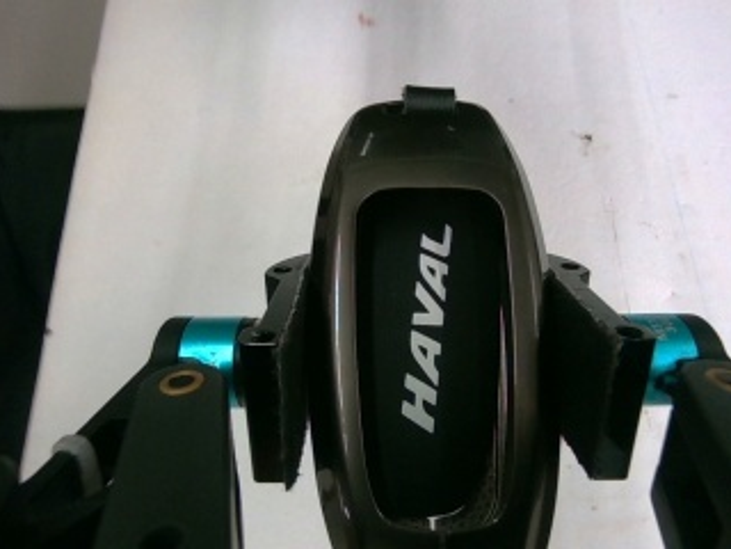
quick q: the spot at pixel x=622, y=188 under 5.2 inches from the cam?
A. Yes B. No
B.
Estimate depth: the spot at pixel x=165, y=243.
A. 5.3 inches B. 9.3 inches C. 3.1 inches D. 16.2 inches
B.
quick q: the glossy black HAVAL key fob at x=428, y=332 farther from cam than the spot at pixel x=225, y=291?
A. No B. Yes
A.
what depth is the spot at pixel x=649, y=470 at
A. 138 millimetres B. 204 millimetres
B.
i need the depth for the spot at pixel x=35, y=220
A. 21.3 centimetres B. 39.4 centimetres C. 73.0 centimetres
B.
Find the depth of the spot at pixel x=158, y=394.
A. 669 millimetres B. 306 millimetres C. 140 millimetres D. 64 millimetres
D.
